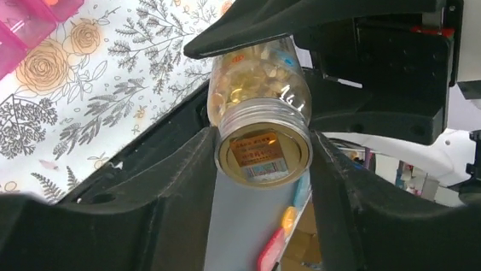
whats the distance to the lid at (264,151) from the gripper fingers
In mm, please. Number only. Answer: 18
